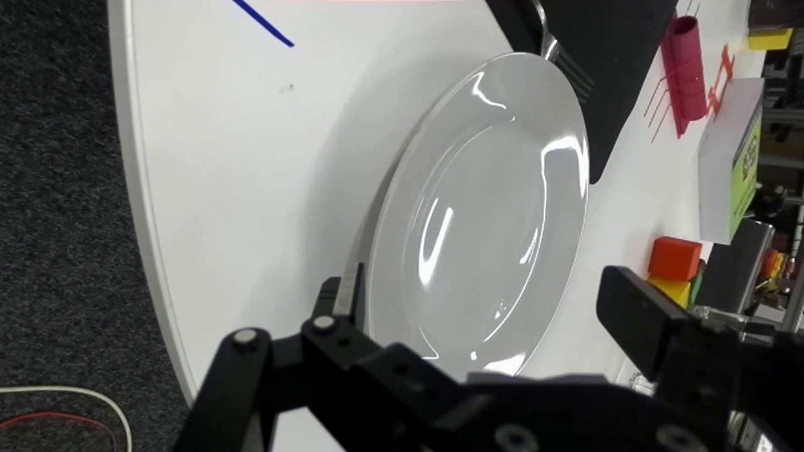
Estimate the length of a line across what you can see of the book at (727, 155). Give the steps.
Actual size: about 30.1 cm
Edge pixels: (721, 243), (734, 79)
Apparent size = sqrt((734 - 721)^2 + (243 - 79)^2) = 165 px
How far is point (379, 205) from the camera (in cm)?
23.0
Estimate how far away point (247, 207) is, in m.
0.179
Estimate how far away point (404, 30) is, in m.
0.214
